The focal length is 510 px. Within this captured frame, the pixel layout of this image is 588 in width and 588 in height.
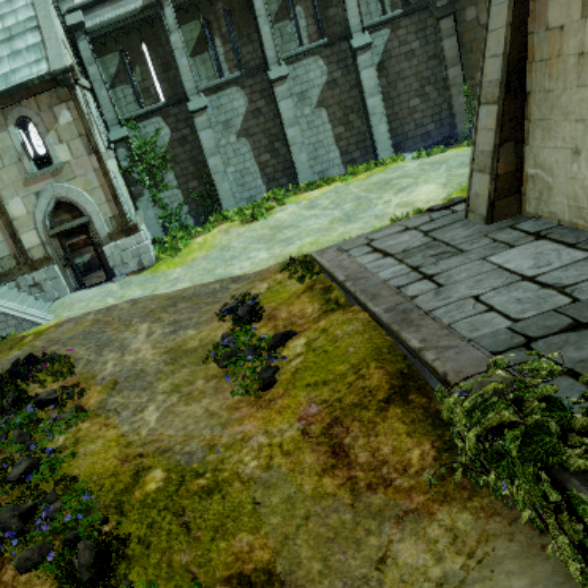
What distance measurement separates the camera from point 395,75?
81.4 ft

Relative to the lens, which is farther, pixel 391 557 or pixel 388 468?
pixel 388 468

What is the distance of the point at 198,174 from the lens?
23.9 metres

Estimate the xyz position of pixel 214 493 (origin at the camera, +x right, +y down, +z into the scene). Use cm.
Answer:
(-111, 279, 667)

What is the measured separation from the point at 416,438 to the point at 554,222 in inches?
197

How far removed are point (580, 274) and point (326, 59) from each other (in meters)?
19.5

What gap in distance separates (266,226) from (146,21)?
405 inches

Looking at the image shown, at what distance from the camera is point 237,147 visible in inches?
946

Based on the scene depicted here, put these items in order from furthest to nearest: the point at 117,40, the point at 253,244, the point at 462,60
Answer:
the point at 462,60 → the point at 117,40 → the point at 253,244

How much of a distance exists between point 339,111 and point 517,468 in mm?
22272

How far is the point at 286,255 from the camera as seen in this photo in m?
16.5

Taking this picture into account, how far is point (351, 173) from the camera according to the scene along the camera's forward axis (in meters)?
23.1

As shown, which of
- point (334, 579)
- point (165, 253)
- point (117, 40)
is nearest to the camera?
point (334, 579)

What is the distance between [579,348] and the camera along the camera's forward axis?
19.2ft

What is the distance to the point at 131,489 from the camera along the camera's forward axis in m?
7.16

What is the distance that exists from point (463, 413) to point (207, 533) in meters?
3.36

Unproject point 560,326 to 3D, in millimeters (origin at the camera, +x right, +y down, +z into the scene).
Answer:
(2963, 426, 6365)

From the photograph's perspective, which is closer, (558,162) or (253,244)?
(558,162)

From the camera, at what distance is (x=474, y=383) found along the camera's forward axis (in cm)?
578

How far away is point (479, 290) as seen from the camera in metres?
7.78

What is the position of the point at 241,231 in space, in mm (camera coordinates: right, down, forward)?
(-2282, -2438, 20880)

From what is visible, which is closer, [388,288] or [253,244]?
[388,288]

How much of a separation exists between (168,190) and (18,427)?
15977 millimetres
